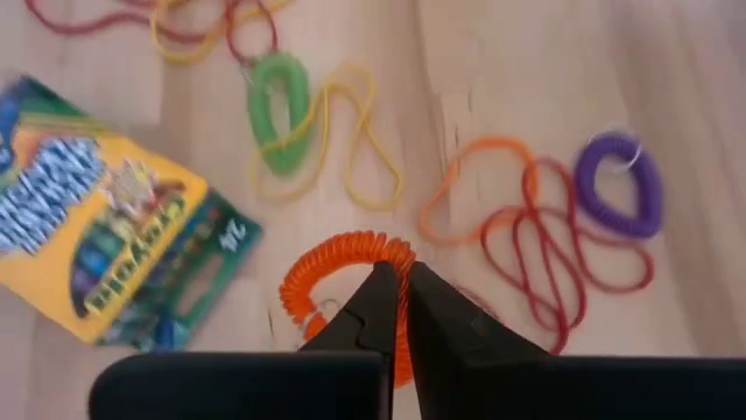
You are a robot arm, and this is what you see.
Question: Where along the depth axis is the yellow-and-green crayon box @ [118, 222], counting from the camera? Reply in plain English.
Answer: Along the camera's viewing axis, the yellow-and-green crayon box @ [118, 222] is 14.8cm out.

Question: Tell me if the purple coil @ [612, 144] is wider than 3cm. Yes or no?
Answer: yes

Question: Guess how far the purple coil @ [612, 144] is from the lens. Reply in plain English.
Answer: From where the picture was taken, the purple coil @ [612, 144] is about 20.1cm away.

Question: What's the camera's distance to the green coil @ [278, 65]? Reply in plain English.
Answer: The depth of the green coil @ [278, 65] is 19.6cm.

